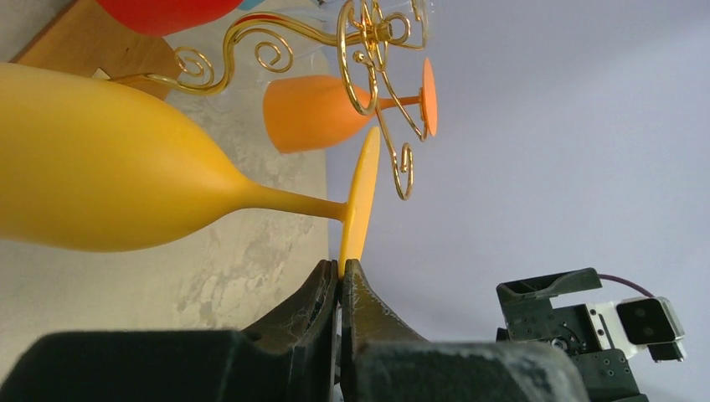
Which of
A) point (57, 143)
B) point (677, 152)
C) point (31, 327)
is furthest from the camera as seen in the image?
point (677, 152)

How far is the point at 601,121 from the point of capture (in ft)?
2.407

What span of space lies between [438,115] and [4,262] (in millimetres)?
762

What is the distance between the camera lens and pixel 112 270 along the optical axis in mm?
400

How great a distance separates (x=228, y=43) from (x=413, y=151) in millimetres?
606

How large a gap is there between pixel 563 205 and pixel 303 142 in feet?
2.079

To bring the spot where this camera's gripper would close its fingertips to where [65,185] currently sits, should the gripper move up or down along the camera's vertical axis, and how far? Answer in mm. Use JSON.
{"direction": "up", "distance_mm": 32}

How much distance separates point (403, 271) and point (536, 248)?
1.009 ft

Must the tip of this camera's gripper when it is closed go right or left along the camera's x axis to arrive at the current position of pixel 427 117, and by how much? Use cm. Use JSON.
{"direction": "right", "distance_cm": 7.0}

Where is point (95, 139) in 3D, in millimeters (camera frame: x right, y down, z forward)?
(-95, -23, 127)

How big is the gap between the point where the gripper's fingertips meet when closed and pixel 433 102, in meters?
0.268

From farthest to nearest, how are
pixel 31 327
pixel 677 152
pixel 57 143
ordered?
pixel 677 152, pixel 31 327, pixel 57 143

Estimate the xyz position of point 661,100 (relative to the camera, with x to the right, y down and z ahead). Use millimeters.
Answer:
(592, -204, 699)

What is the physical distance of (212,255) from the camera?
1.769ft

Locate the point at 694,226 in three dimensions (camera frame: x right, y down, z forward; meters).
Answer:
(0.661, 0.043, 0.704)

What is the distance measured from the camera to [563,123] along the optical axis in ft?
2.475

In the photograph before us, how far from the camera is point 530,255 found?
0.797 metres

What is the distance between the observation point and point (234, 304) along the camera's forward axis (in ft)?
1.909

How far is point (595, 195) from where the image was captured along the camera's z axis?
749 mm

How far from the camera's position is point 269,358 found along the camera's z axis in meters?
0.042

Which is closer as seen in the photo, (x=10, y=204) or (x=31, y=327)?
(x=10, y=204)

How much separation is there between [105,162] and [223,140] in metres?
0.459

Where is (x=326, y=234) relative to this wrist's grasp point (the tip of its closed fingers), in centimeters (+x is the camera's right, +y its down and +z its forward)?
(-7.5, 4.8, 74.5)

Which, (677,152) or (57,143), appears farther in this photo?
(677,152)

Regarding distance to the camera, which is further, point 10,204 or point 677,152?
point 677,152

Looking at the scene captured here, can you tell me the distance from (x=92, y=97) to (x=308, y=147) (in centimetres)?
26.5

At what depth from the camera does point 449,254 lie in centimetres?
84.8
